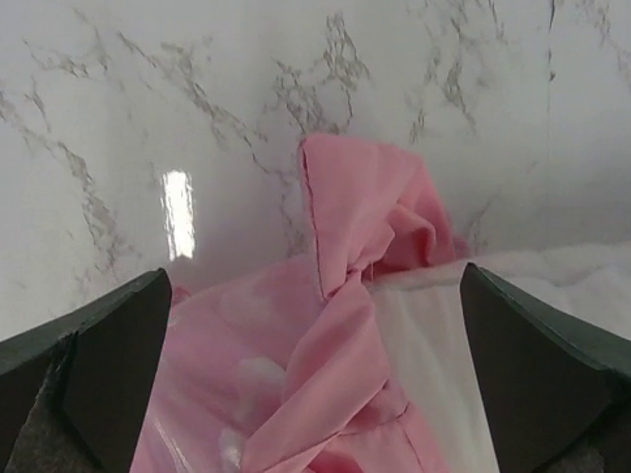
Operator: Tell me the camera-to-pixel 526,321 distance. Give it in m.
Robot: 0.103 metres
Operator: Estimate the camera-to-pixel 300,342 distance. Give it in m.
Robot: 0.214 metres
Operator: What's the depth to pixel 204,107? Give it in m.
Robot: 0.341 metres
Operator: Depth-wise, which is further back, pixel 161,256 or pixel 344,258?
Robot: Pixel 161,256
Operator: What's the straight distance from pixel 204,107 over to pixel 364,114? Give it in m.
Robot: 0.110 metres
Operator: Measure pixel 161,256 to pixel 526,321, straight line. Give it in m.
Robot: 0.299 metres
